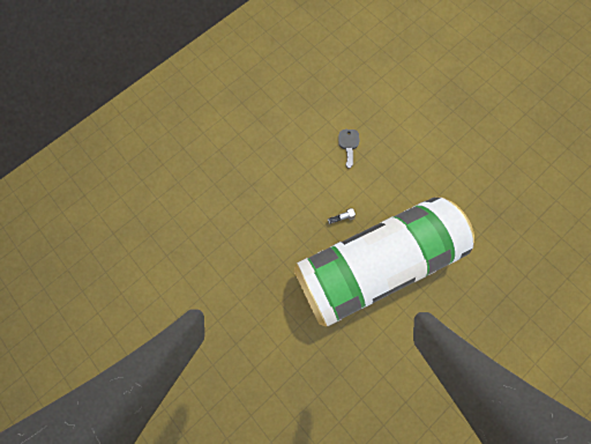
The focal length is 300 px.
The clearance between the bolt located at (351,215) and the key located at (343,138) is 4.0 cm.
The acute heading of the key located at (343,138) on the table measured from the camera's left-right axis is 88°.
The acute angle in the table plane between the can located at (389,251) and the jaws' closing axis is 26°.
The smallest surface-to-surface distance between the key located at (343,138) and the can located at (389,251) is 6.5 cm.
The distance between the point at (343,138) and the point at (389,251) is 12.9 cm.
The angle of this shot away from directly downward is 13°.
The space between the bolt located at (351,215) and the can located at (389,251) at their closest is 2.1 cm.
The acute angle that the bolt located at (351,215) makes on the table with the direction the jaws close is 19°.
